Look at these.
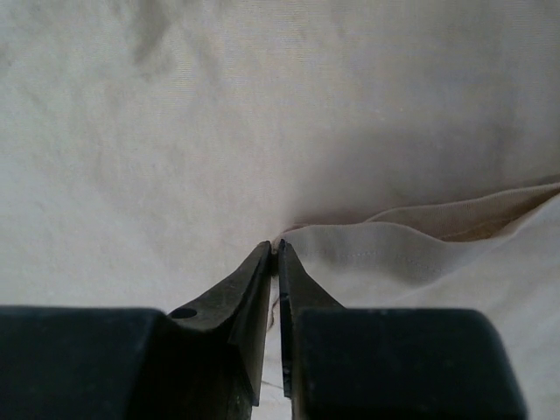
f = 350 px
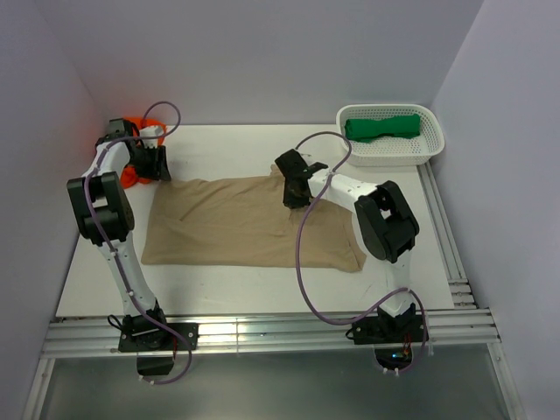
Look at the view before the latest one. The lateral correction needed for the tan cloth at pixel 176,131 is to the left.
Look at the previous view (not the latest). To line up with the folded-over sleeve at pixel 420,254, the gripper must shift right.
